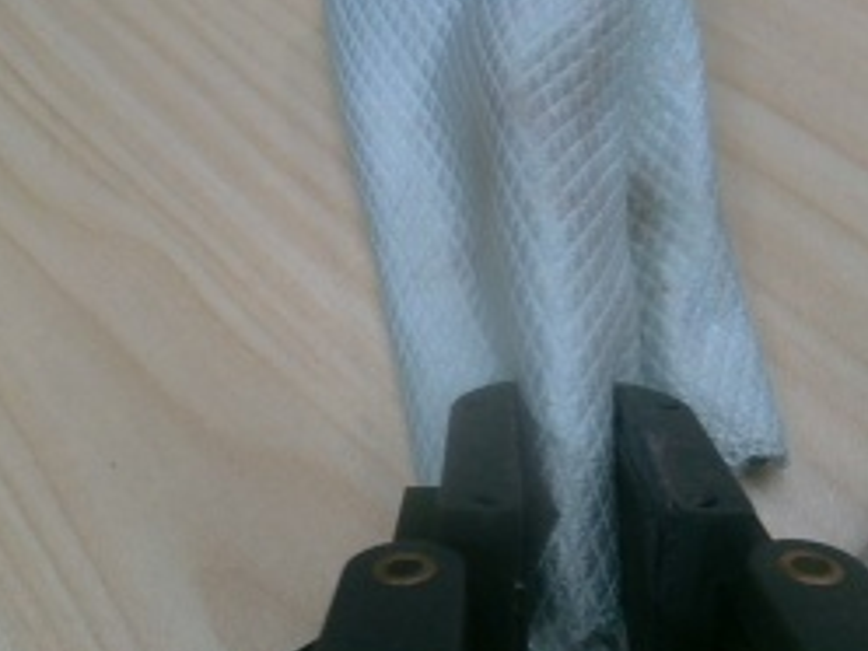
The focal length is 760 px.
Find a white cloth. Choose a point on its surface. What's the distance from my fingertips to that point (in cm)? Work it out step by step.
Where the fingertips would meet: pixel (555, 439), depth ≈ 11.2 cm
White cloth: pixel (519, 78), depth ≈ 9.8 cm
Ahead = object depth − fingertip depth = 9.8 − 11.2 = -1.4 cm
Right of the fingertips ≈ -0.6 cm
Down from the fingertips ≈ -4.7 cm
Distance = √(ahead² + right² + down²) = √((-1.4)² + (-0.6)² + (-4.7)²) = 4.9 cm
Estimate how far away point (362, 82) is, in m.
0.140
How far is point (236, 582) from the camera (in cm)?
12.2
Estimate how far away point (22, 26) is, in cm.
17.9
